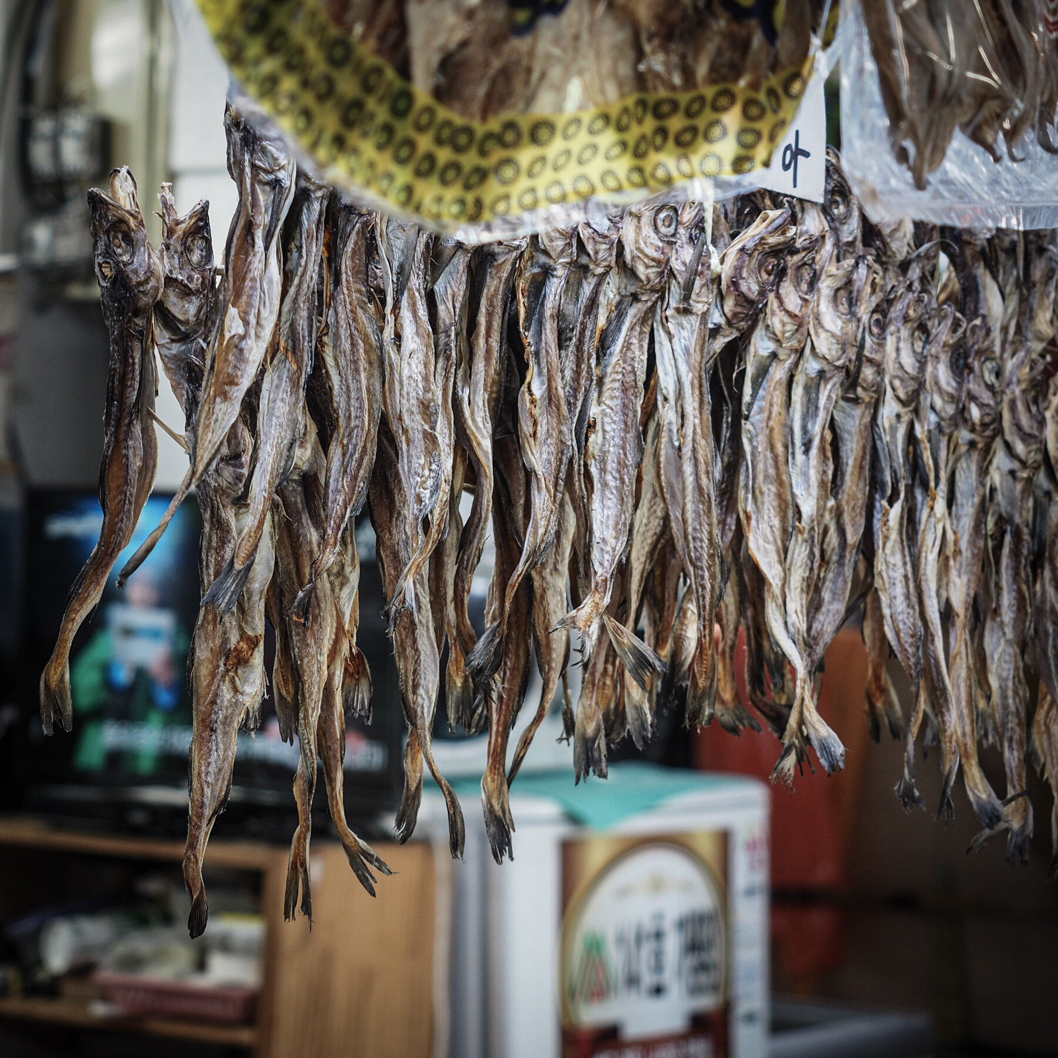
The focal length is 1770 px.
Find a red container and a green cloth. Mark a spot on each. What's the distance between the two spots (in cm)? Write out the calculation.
Red container: at (178, 998), depth ~ 269.7 cm
Green cloth: at (608, 793), depth ~ 280.9 cm
Gap across the image ~ 72.3 cm
Depth gap = 280.9 - 269.7 = 11.2 cm
Straight-line distance = sqrt(gap across the image**2 + depth gap**2) = sqrt(72.3**2 + 11.2**2) = 73.2 cm
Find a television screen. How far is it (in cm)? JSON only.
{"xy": [156, 665], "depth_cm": 299.0}
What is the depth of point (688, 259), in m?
1.535
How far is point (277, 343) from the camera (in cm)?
142.1
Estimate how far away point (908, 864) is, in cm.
395.4
